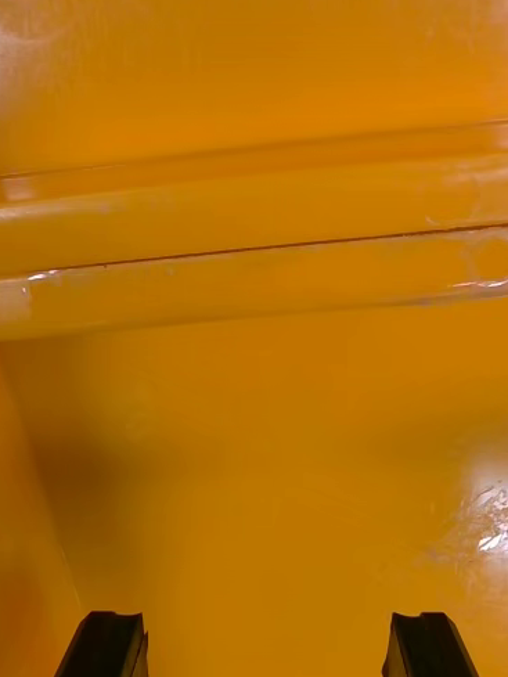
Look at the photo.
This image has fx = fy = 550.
camera-to-spot at pixel (269,175) distance:
0.115 m
depth at the spot at pixel (256,414):
0.204 m
depth of the spot at pixel (89,407):
0.206 m
depth reading for the spot at pixel (175,162):
0.167 m
